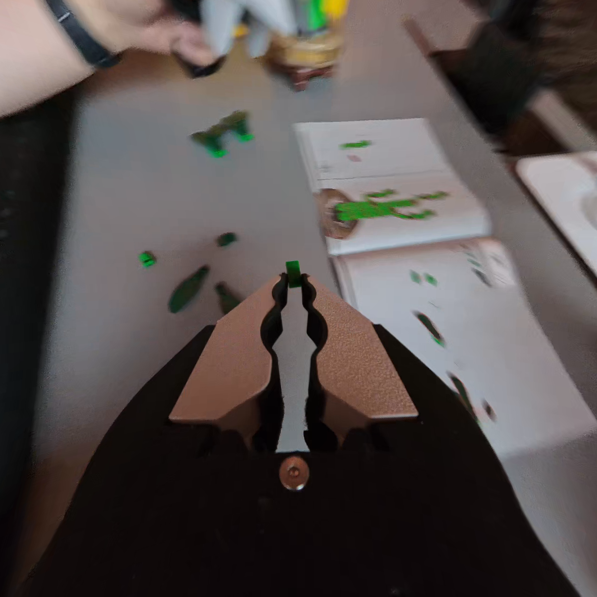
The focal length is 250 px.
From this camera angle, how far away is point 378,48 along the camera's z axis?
0.403 metres

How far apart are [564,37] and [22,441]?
390.4 cm

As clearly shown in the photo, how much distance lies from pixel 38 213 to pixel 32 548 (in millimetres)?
237

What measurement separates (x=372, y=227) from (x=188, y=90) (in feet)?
0.979

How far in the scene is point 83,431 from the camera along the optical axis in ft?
0.561

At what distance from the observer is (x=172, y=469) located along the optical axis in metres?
0.054

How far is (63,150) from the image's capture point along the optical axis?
0.822 feet

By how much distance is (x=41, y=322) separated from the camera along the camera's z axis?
18.9 centimetres

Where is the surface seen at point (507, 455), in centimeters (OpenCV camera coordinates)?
(15.8, 11.8, 18.9)

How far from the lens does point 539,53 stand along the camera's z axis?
1.987m

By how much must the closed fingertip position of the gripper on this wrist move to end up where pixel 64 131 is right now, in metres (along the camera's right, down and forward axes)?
(-0.240, -0.159, 0.106)

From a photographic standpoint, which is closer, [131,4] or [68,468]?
[68,468]

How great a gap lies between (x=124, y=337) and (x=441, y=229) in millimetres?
311

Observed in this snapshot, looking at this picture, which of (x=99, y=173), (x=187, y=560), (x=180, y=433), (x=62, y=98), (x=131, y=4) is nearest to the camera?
(x=187, y=560)

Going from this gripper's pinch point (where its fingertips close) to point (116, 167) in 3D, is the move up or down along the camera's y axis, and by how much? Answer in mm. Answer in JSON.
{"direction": "up", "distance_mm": 124}

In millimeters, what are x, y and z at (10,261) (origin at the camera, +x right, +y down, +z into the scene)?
(-219, -28, 190)

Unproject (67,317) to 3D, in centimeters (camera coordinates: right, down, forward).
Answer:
(-18.3, 1.5, 19.9)

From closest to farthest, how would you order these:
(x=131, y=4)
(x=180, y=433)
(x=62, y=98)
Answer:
(x=180, y=433) → (x=131, y=4) → (x=62, y=98)

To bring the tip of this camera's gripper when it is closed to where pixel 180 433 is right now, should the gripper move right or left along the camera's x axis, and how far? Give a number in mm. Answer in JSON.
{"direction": "left", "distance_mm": 27}

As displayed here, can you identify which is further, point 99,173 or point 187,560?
point 99,173

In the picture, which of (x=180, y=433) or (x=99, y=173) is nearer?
(x=180, y=433)

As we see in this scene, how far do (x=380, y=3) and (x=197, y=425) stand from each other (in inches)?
28.59

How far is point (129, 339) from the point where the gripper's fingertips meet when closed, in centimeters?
14.6

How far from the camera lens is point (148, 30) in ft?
0.702

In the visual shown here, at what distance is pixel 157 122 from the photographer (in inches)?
11.51

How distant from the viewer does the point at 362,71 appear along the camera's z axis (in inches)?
14.66

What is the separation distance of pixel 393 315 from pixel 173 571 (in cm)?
21.5
